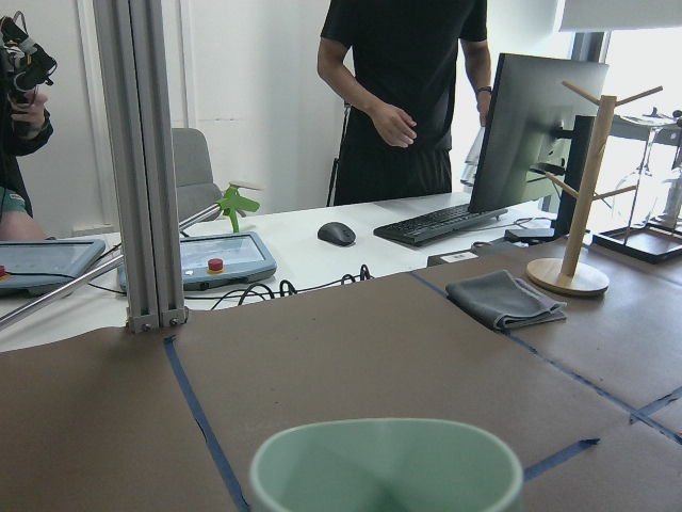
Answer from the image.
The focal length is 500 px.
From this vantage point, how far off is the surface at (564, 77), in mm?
approximately 1106 millimetres
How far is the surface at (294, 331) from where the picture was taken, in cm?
approximately 63.1 centimetres
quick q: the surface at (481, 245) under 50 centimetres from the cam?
no
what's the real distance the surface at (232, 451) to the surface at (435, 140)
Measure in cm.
approximately 138.5 centimetres
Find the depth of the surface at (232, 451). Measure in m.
approximately 0.433 metres
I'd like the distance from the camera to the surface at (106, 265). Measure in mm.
approximately 924 millimetres
